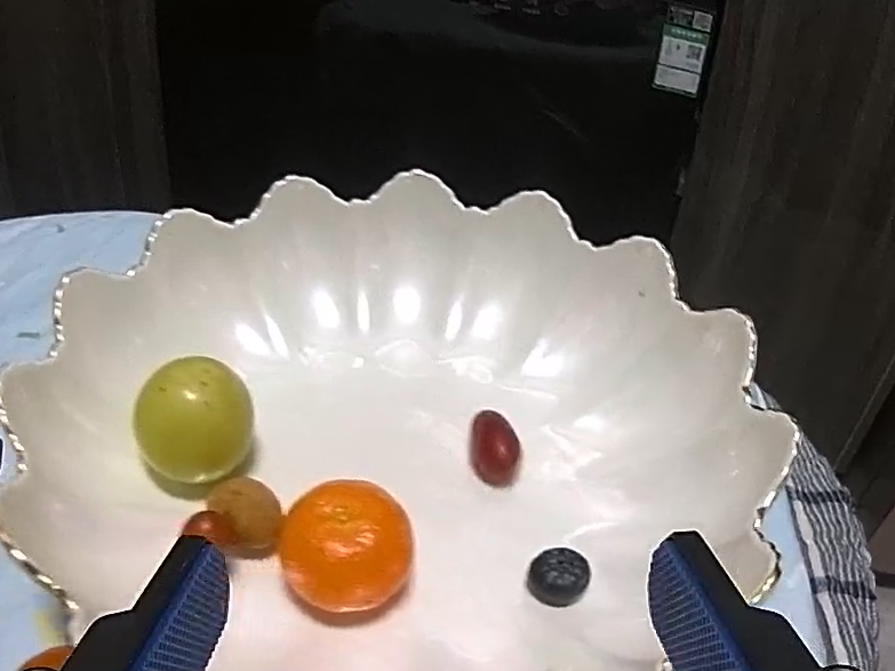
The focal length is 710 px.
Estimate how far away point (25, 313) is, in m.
0.350
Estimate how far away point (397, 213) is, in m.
0.346
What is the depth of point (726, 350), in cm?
26.4
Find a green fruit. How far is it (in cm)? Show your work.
Position in the image: (196, 422)
Opposite edges: (193, 357), (193, 484)
Apparent size = 484 − 357 = 127 px
Actual size ≈ 4.7 cm
Depth = focal length × actual size ÷ apparent size = 710 × 4.7 ÷ 127 = 26.3 cm
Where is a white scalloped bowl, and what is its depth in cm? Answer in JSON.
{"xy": [373, 324], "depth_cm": 34.3}
